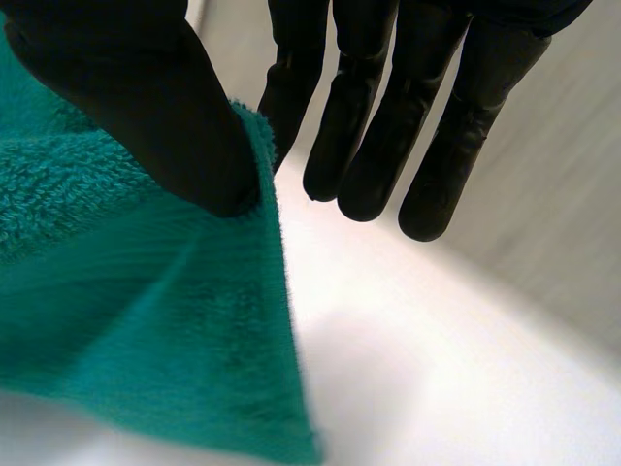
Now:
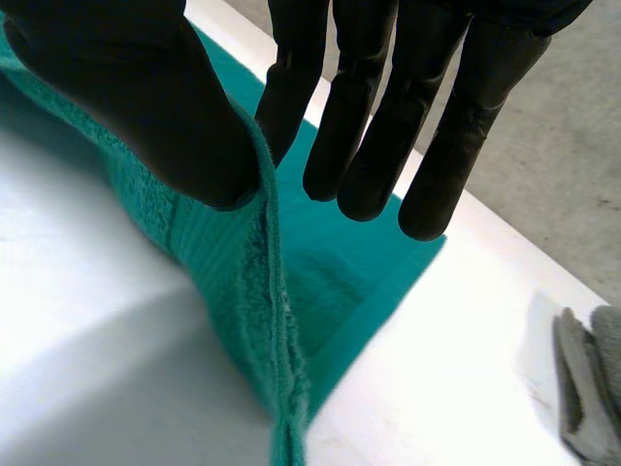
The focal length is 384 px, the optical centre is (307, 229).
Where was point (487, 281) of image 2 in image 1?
[562, 444]
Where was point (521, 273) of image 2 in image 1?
[606, 414]
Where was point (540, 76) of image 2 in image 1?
[582, 166]
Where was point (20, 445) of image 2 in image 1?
out of view
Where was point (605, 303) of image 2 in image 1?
out of view
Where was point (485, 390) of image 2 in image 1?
out of view
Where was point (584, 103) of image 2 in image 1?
out of view
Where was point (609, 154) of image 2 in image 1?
out of view
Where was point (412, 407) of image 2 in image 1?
out of view
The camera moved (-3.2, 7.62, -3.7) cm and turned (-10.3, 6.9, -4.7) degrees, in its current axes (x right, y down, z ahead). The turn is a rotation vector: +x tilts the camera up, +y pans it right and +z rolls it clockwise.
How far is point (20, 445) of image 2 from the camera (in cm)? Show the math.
Same point in image 1: out of view, so can't triangulate
Estimated depth ≈ 12.1 cm
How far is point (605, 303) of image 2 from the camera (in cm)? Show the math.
Same point in image 1: out of view, so can't triangulate
Estimated depth ≈ 56.9 cm
